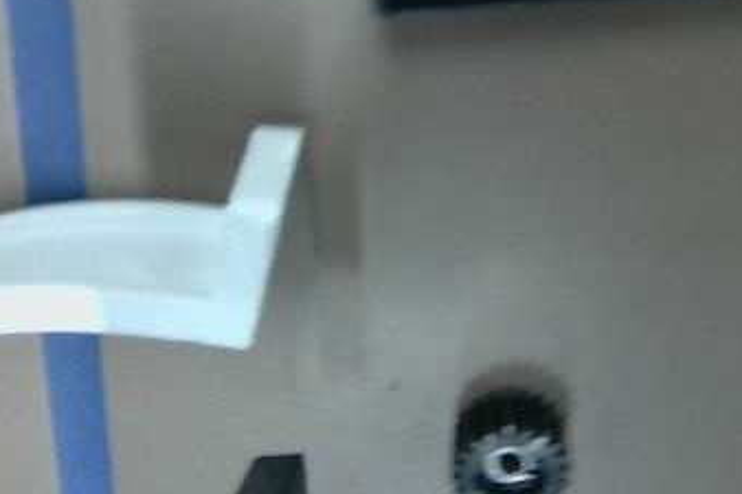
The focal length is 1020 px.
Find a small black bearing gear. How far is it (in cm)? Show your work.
Location: (510, 444)
Edge pixels: (454, 450), (568, 459)
Size in the image = sqrt((568 - 454)**2 + (459 - 450)**2) = 114 px
Actual size ~ 2.1 cm
Distance = focal length * actual size / size in the image = 1020 * 2.1 / 114 = 18.8 cm
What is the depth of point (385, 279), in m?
0.176
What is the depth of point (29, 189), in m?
0.166
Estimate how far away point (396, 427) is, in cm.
18.8
